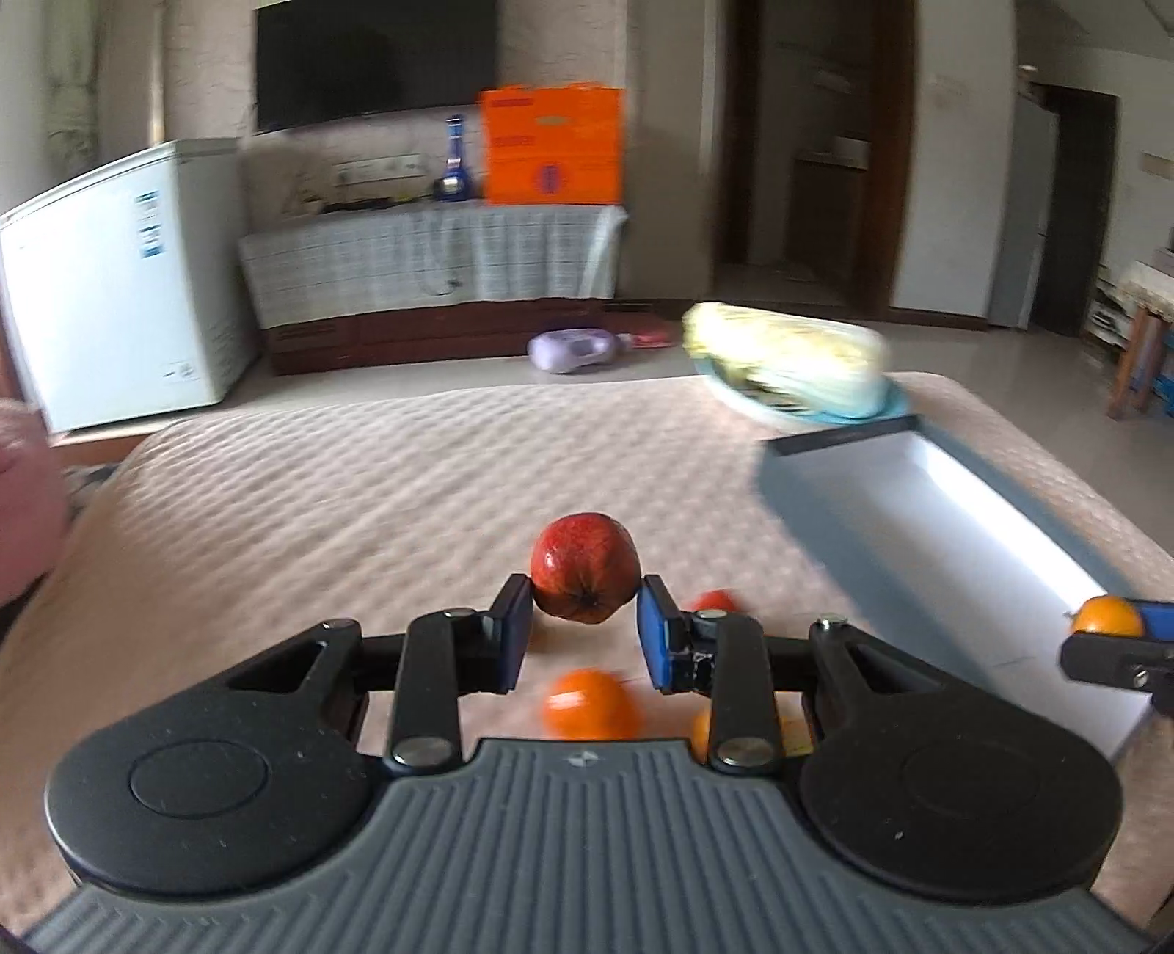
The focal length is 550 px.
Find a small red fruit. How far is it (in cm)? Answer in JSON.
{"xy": [585, 564], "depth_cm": 14.8}
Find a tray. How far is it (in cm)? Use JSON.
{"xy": [947, 558], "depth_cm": 32.1}
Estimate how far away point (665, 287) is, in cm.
216.6
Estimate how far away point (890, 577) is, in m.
0.25
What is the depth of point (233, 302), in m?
1.57
